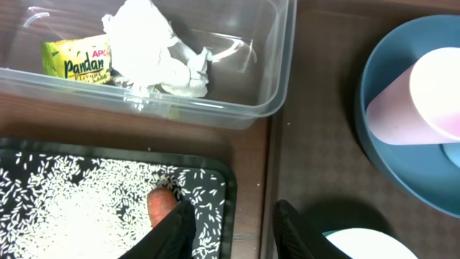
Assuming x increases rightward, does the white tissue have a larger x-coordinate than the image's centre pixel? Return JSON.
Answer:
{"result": "no"}
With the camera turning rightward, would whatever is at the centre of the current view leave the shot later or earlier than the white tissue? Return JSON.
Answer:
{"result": "later"}
